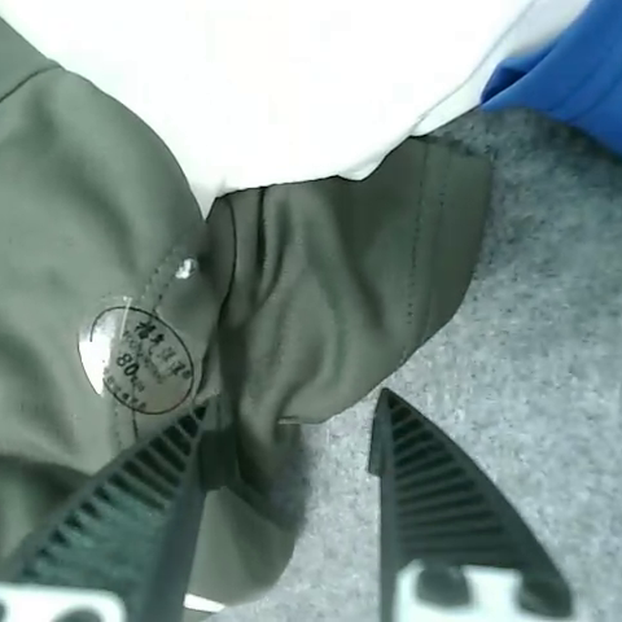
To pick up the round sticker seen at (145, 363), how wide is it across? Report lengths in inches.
approx. 1.2 in
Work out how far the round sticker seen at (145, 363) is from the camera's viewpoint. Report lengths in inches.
approx. 5.7 in
